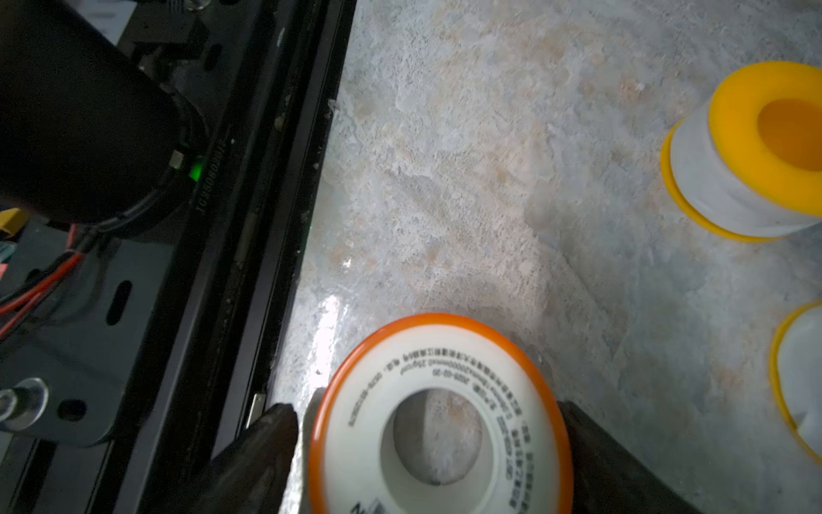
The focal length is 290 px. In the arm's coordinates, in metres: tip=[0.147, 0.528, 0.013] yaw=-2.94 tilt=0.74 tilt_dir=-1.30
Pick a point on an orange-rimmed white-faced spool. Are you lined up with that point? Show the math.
Orange-rimmed white-faced spool: pixel (429, 350)
Going straight down, the gripper lands at: (420, 412)
Gap right in the image ≈ 0.004 m
Gap up in the image ≈ 0.021 m
Image right, in the arm's axes = (cos(yaw), sin(yaw)) = (cos(-2.94), sin(-2.94)) = (-0.980, -0.200)
Image up, in the arm's axes = (-sin(yaw), cos(yaw)) = (0.200, -0.980)
Move = gap right × image right + gap up × image up = 0.004 × (-0.980, -0.200) + 0.021 × (0.200, -0.980) = (0.000, -0.021) m
Goal = tip + move = (0.147, 0.528) + (0.000, -0.021) = (0.147, 0.507) m
Length of the move = √(0.000² + (-0.021)²) = 0.021 m
Lined up (within 0.02 m)? 0.021 ≥ 0.02, so no
